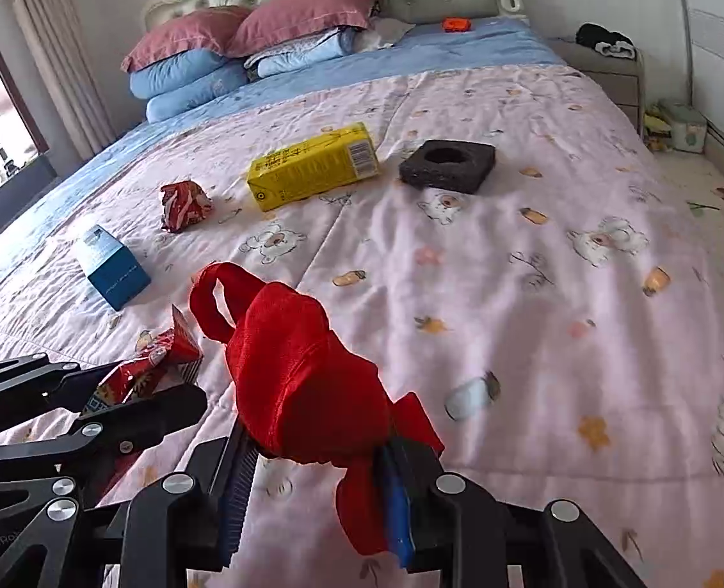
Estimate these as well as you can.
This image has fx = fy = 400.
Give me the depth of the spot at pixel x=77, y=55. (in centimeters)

154.7 centimeters

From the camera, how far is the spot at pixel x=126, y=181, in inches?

27.5 inches

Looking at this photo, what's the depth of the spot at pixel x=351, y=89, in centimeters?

66.5 centimeters

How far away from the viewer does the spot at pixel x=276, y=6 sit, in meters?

1.234 meters

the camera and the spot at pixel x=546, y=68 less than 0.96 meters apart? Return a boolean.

True

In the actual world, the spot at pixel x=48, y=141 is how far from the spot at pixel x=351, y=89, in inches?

81.5 inches

